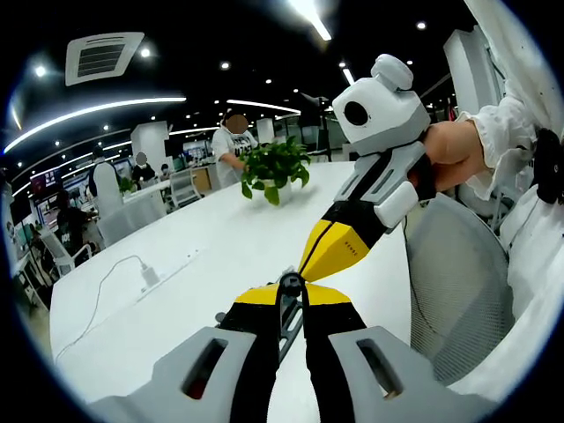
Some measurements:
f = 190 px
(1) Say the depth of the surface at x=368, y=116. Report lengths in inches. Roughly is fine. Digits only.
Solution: 5
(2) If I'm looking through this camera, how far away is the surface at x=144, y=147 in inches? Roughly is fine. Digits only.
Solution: 166
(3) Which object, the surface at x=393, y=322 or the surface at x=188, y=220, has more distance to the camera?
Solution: surface at x=188, y=220
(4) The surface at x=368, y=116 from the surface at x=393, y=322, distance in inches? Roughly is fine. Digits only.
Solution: 12
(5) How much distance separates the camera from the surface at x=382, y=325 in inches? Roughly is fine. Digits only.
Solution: 9
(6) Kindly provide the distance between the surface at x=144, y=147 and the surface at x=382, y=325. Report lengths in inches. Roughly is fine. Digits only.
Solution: 250
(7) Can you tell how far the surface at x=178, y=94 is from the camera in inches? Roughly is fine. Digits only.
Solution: 133
